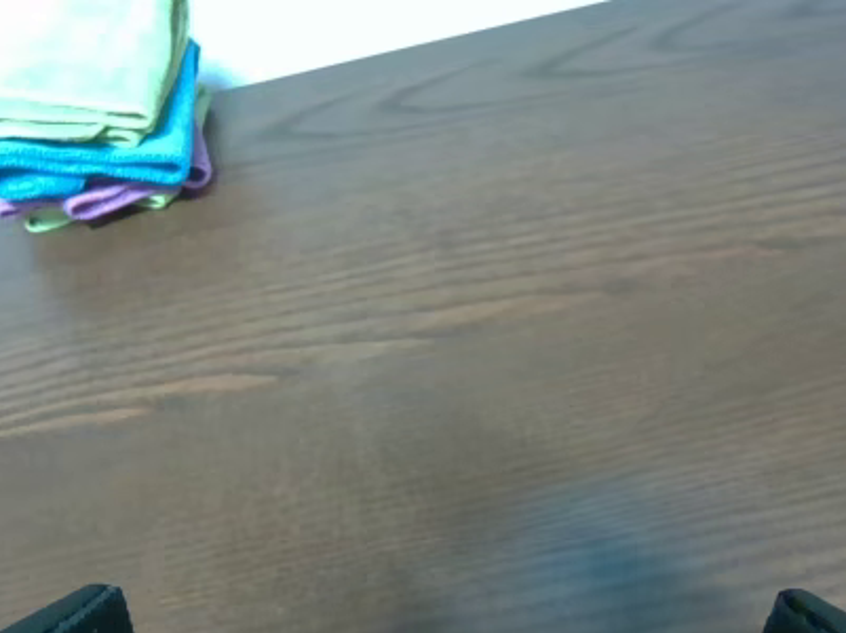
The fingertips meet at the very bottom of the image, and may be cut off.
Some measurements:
From the camera, how far is the cloth at pixel (77, 87)? [mm] No need to be exact. Spell it out.
three hundred eighty millimetres
Which side would I find the cloth at pixel (77, 87) on relative to my fingers, left or right?
left
The cloth at pixel (77, 87): how far above or below the gripper axis, as the wrist camera sees it? [mm] No need to be exact. Spell it out.
up by fifty-two millimetres
